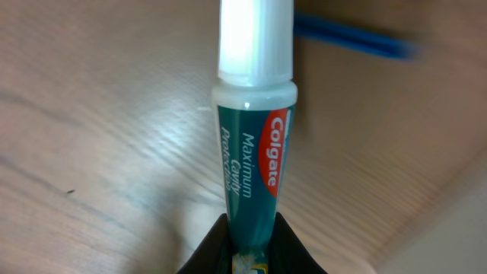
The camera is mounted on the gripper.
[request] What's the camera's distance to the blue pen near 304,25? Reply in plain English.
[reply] 6.4 in.
